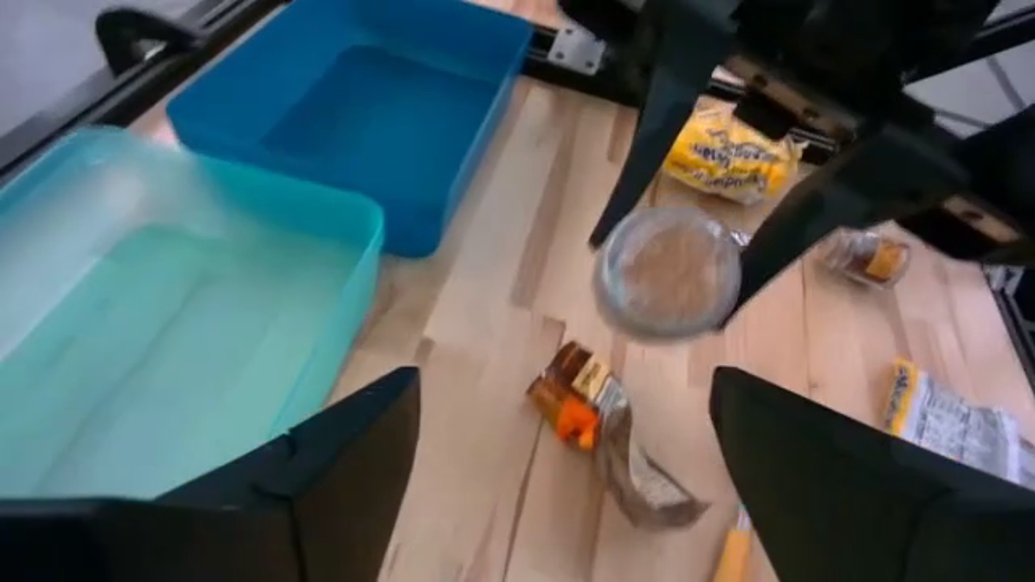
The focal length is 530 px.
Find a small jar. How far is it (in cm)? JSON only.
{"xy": [667, 275], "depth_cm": 13.8}
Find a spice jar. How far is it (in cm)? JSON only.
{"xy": [864, 253], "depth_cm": 42.0}
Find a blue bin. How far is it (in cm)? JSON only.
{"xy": [353, 99], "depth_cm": 46.3}
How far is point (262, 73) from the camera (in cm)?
39.6
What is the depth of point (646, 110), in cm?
16.5
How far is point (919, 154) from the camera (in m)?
0.146
